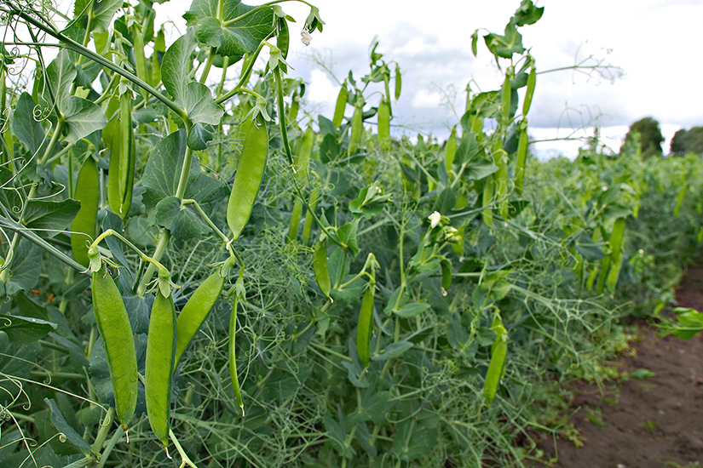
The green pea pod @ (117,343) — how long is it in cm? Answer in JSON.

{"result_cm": 7.4}

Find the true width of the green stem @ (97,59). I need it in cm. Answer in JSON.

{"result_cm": 0.3}

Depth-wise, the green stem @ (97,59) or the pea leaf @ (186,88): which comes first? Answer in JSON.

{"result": "green stem"}

